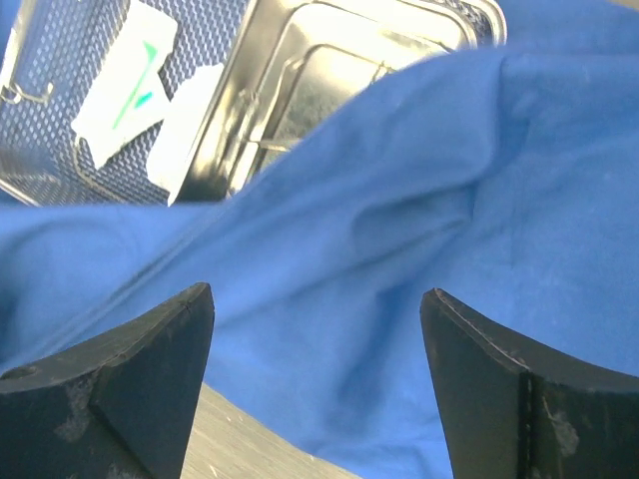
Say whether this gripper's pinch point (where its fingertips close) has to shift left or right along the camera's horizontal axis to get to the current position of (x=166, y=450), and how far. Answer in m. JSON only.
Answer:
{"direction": "left", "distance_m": 0.036}

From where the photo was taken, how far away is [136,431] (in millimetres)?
89

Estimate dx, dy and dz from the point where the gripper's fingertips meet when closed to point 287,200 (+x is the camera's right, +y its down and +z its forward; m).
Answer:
(-0.019, -0.045, 0.129)

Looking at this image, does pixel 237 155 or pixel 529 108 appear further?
pixel 237 155

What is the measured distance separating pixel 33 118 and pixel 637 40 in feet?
1.530

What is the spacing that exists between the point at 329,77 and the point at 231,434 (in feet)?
1.001

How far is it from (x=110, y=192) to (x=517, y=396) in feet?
1.317

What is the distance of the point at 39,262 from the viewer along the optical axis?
0.327m

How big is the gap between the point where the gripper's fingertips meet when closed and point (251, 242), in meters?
0.147

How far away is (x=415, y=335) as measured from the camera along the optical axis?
0.316 metres

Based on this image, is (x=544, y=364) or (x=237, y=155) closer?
(x=544, y=364)

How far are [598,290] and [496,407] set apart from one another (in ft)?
0.796

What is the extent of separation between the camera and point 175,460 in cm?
11.2

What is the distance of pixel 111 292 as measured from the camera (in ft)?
0.986

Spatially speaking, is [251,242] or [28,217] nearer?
[251,242]

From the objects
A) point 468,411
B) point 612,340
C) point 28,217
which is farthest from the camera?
point 28,217

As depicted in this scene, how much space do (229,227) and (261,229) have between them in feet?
0.068

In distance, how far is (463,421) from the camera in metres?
0.105

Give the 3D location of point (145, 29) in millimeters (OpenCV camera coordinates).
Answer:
(-151, -182, 376)

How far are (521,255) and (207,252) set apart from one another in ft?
0.700

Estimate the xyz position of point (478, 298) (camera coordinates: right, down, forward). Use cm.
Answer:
(11.2, 4.2, 30.2)

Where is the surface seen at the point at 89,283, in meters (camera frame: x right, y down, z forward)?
(-0.168, 0.032, 0.315)

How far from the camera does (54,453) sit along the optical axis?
63mm

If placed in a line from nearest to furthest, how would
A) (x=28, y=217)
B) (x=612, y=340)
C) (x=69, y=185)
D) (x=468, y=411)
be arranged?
(x=468, y=411) < (x=612, y=340) < (x=28, y=217) < (x=69, y=185)

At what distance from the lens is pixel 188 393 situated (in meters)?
0.123

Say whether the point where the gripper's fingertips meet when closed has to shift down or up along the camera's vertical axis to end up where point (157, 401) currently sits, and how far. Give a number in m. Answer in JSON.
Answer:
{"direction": "down", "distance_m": 0.018}

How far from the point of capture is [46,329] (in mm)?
327
